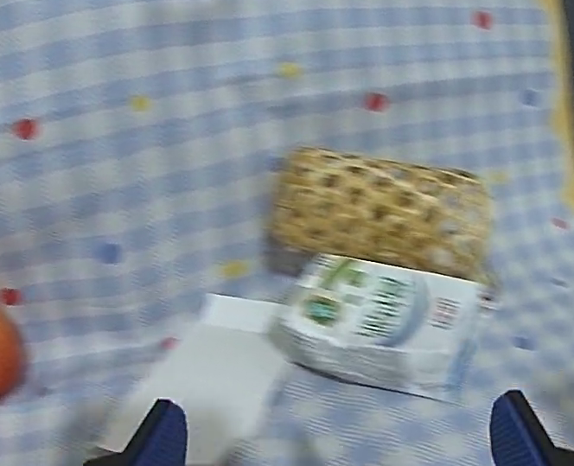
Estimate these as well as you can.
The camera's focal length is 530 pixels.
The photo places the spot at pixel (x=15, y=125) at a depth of 0.284 meters.
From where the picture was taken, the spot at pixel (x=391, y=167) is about 0.344 meters away.
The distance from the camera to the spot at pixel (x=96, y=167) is 0.313 meters.
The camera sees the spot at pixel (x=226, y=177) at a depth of 0.358 meters.
